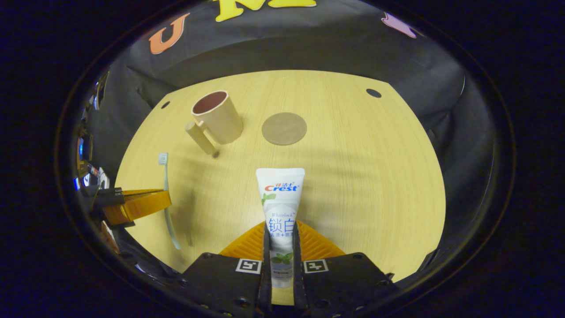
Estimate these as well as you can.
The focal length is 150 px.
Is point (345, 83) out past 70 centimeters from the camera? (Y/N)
N.
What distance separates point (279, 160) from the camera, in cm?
27.7
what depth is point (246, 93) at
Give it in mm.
408
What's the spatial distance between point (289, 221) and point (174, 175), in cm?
33.6
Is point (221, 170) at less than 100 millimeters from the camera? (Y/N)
N.
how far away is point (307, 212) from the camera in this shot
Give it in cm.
22.5
